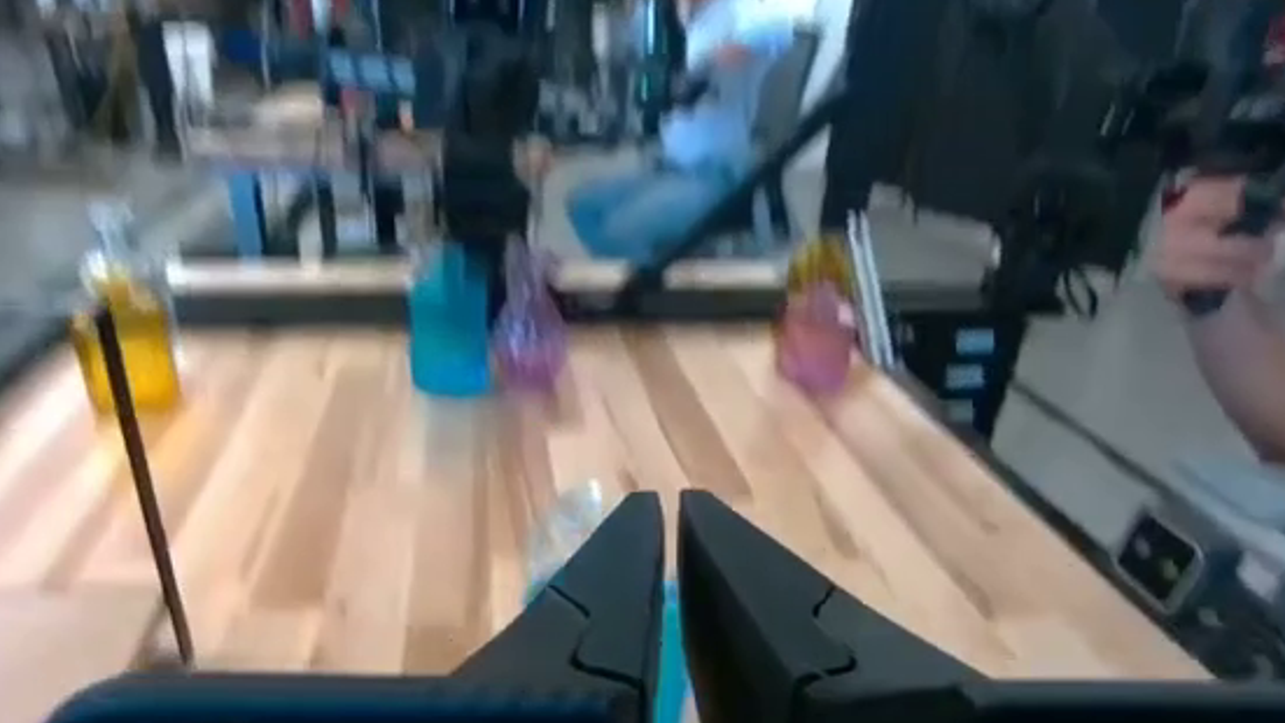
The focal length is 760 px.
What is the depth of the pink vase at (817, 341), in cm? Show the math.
Physical size: about 9.2 cm
Endpoints: (817, 285), (817, 392)
Size in the image = 392 - 285 = 107 px
Depth = focal length * physical size / size in the image = 760 * 9.2 / 107 = 65.3 cm
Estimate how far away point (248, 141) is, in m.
1.623
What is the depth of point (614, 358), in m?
0.696
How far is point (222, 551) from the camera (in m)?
0.432
